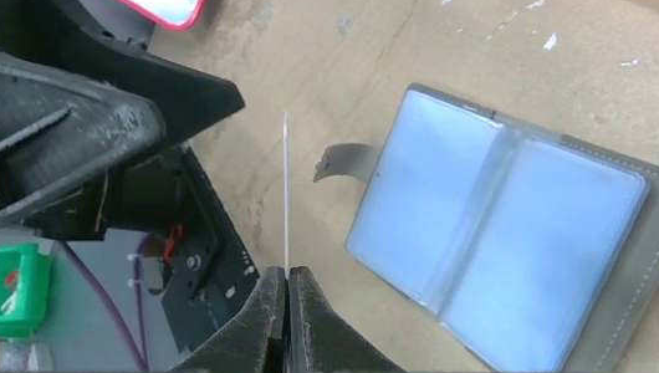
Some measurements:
Q1. How far is the point at 428,179 from me, looking through this camera? (in inches) Round it.
A1. about 11in

Q2. Estimate the real-world distance between the point at 428,179 and the point at 266,175. (in inches) Round it.
A2. about 7in

Q3. Which sits further from the lens, the point at 24,249 or the point at 493,131?
A3. the point at 24,249

Q4. What's the depth of the point at 121,243 in this frame? (in inches) Round it.
A4. about 24in

Q5. Checking: how far is the point at 266,175 from my camera right now? (in inches) Round it.
A5. about 16in

Q6. Compute the depth of the point at 613,230 in camera coordinates. (in inches) Round it.
A6. about 8in

Q7. what is distance of the point at 23,354 to the camera
(in inches) Round it.
A7. about 31in

